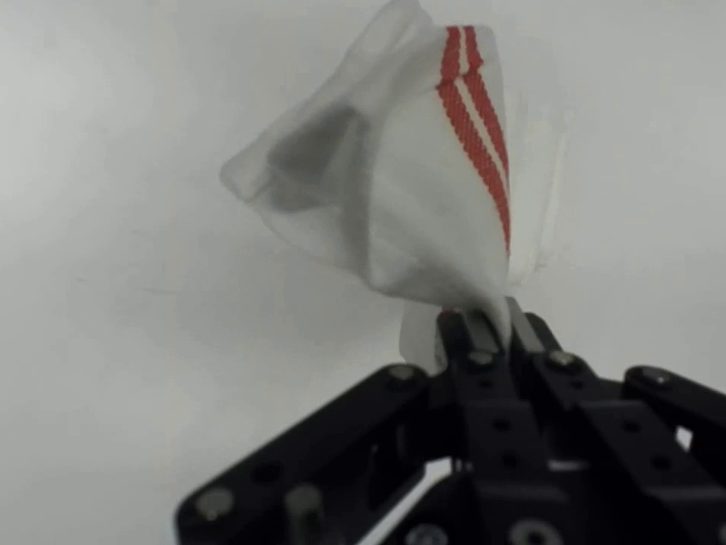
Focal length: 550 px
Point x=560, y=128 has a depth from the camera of 441 mm.
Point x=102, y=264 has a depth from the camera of 377 mm.
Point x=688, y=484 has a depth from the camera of 82 mm.
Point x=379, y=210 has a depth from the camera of 145 mm.
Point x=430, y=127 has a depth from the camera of 143 mm.
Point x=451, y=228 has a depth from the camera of 150 mm.
